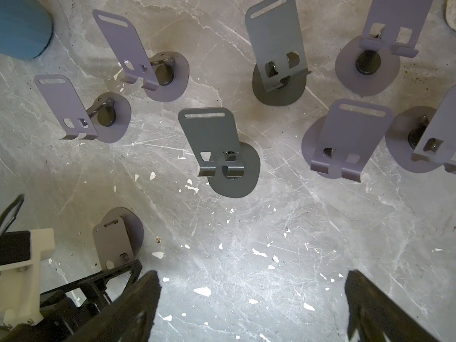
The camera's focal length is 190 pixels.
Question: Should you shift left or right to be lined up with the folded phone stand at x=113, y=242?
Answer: The folded phone stand at x=113, y=242? left.

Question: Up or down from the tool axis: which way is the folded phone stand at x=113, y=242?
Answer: Move down.

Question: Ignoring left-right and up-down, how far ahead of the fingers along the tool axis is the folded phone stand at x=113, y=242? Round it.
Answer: 15 cm forward.

